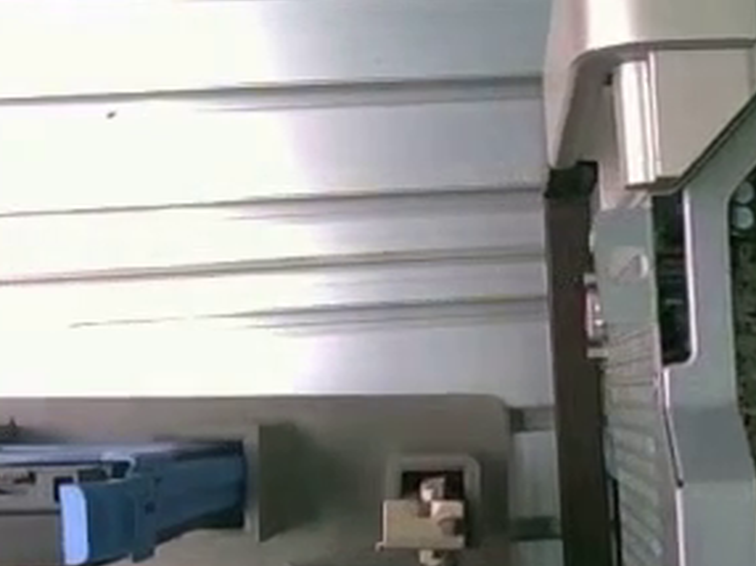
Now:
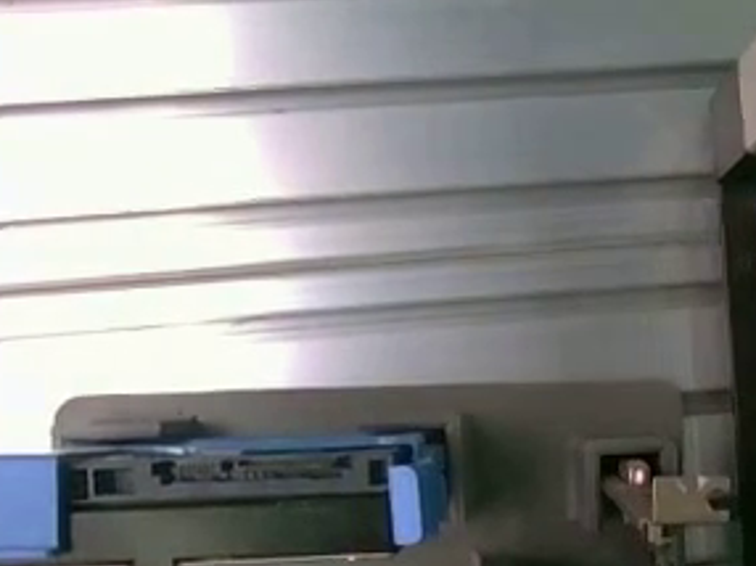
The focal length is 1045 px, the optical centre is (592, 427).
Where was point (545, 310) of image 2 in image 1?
[373, 323]
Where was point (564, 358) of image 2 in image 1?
[391, 371]
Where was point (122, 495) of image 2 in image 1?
out of view
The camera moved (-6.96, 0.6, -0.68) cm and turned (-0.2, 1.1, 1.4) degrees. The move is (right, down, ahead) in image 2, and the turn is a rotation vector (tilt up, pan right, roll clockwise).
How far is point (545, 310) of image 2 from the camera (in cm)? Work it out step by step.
Match in image 1: (373, 323)
Lens distortion: small
With the camera's turn undone = (373, 323) rotated by (0.2, -1.1, -1.4) degrees = (349, 325)
Shift in x = 349 - 545 = -196 px
Pixels from centre = 349 - 592 = -243 px
Depth = (focal length * move right - pixels from centre * move ahead) / shift = (1045 * (-6.96) - (-243) * (-0.68)) / (-196) = (-7273.2 - 165.24) / (-196) = -7438.44 / (-196) = 38.0 cm
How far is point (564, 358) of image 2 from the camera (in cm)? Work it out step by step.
Match in image 1: (391, 371)
Lens distortion: small
With the camera's turn undone = (391, 371) rotated by (0.2, -1.1, -1.4) degrees = (369, 372)
Shift in x = 369 - 564 = -195 px
Pixels from centre = 369 - 592 = -223 px
Depth = (focal length * move right - pixels from centre * move ahead) / shift = (1045 * (-6.96) - (-223) * (-0.68)) / (-195) = (-7273.2 - 151.64) / (-195) = -7424.84 / (-195) = 38.1 cm
